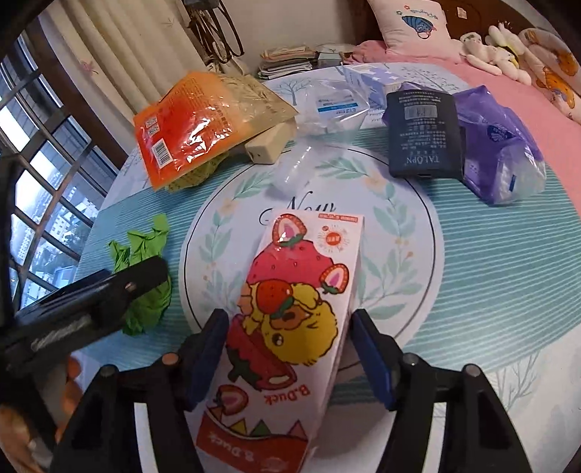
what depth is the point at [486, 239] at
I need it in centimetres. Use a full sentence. From where the picture was taken, the point at [486, 239] is about 11.9 centimetres away.
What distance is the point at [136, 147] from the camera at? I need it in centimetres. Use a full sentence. The distance between the lens and the point at [136, 147] is 39.4 centimetres.
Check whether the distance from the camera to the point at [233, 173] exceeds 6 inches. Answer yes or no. Yes
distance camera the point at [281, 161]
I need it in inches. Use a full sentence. The distance between the lens and the point at [281, 161] is 8.0 inches.
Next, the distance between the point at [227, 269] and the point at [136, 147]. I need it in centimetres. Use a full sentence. The straight-line distance between the point at [227, 269] and the point at [136, 147] is 42.9 centimetres.
